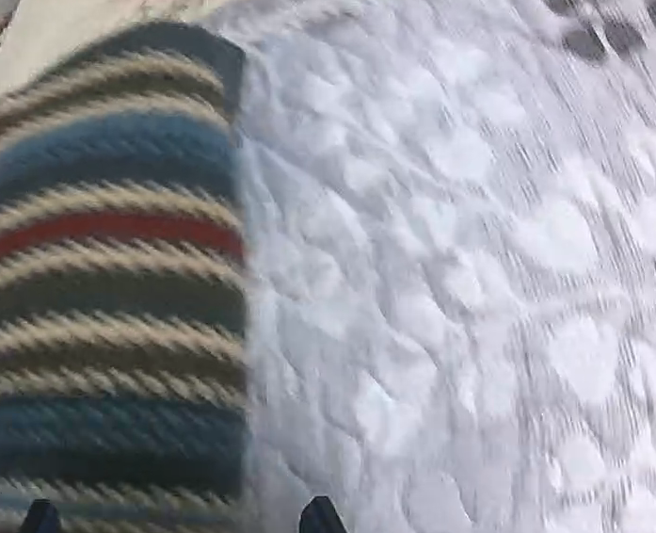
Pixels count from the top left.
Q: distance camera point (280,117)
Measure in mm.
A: 244 mm
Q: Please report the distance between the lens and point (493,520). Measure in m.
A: 0.163 m
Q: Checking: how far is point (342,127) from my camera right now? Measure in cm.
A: 22.9 cm
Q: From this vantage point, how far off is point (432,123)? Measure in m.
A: 0.218 m
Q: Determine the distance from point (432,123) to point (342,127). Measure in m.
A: 0.036 m
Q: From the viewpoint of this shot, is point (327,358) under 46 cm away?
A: yes
